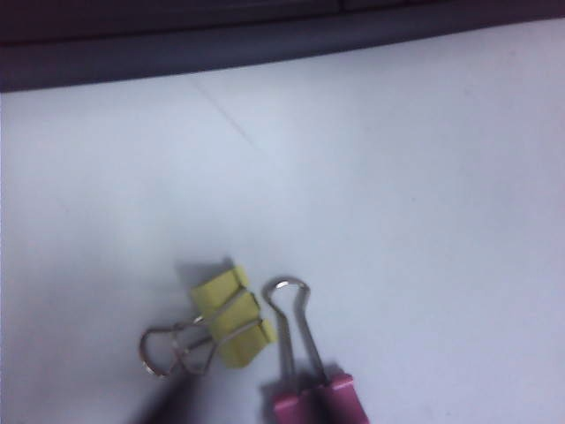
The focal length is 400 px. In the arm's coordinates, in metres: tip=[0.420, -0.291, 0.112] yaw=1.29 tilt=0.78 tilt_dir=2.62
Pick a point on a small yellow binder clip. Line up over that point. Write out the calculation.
Small yellow binder clip: pixel (230, 309)
Spot straight below the gripper: (240, 363)
Error right in the picture ≈ -0.004 m
Error up in the picture ≈ 0.014 m
Picture right, in the arm's axes = (cos(yaw), sin(yaw)) = (cos(1.29), sin(1.29)) = (0.277, 0.961)
Picture up, in the arm's axes = (-sin(yaw), cos(yaw)) = (-0.961, 0.277)
Move = error right × picture right + error up × picture up = -0.004 × (0.277, 0.961) + 0.014 × (-0.961, 0.277) = (-0.015, 0.000) m
Goal = tip + move = (0.420, -0.291) + (-0.015, 0.000) = (0.405, -0.291) m
Length of the move = √((-0.015)² + 0.000²) = 0.015 m
Lined up before moving (within 0.02 m)? 0.015 < 0.02, so yes
